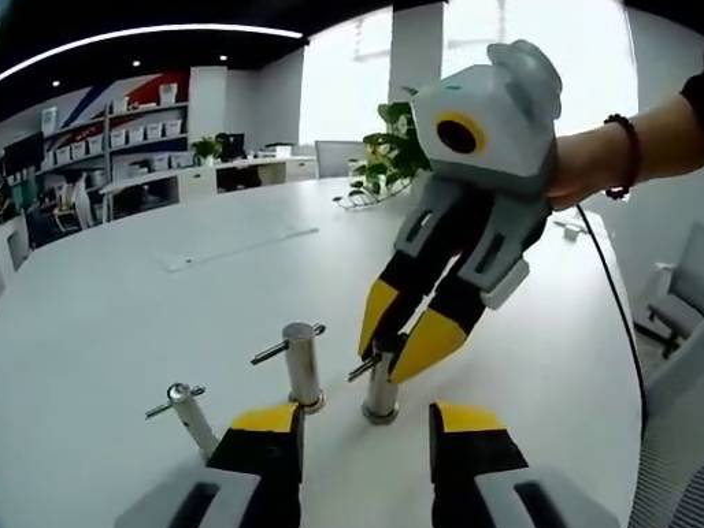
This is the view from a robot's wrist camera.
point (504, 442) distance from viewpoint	70 millimeters
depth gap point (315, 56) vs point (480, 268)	3380 millimeters
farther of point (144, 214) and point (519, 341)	point (144, 214)
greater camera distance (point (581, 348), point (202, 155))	point (202, 155)
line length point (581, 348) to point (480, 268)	226 millimeters
